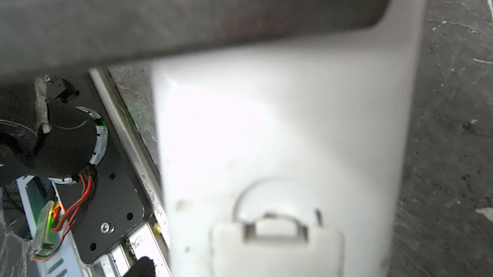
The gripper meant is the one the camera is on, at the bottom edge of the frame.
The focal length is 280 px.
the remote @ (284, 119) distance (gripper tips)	2.7 in.
